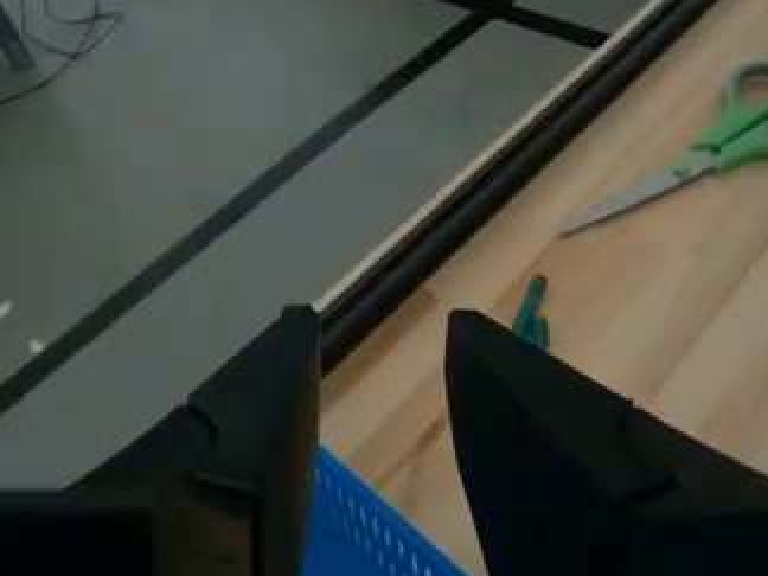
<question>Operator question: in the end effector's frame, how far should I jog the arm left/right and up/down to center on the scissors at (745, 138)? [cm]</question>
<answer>right 22.7 centimeters, down 4.9 centimeters</answer>
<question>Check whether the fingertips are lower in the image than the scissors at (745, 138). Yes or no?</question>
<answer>yes</answer>
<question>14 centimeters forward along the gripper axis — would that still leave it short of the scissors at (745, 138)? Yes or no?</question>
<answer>yes</answer>
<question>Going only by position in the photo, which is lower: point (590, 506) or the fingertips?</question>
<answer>point (590, 506)</answer>
